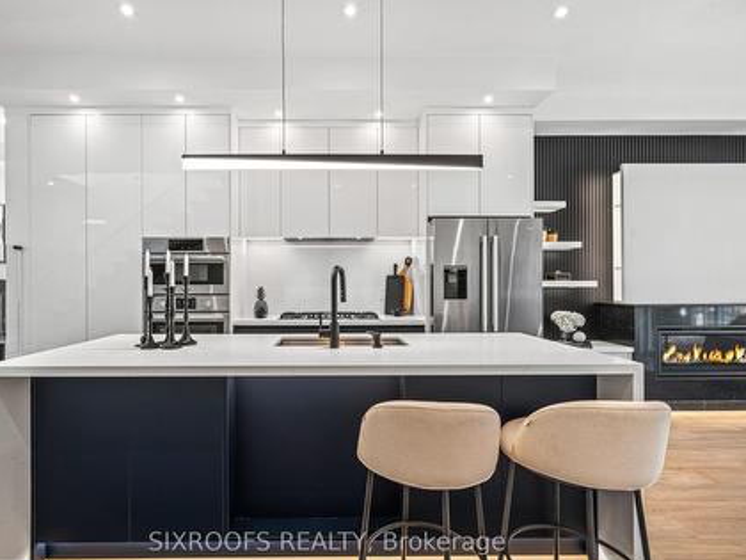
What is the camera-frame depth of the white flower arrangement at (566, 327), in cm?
470.7
